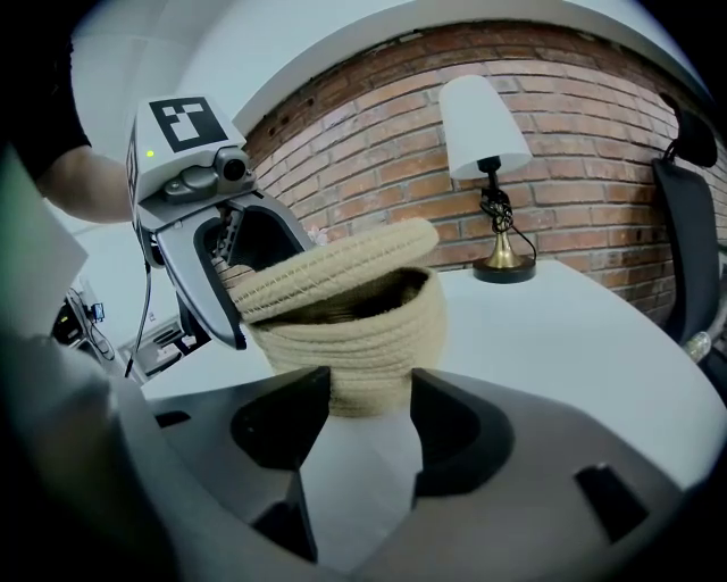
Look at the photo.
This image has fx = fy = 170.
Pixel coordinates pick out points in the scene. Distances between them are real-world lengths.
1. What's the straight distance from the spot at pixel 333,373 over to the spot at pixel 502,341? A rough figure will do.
18 cm
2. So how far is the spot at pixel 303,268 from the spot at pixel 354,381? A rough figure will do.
8 cm
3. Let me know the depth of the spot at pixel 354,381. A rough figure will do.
10 cm
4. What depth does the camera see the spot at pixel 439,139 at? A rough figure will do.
32 cm
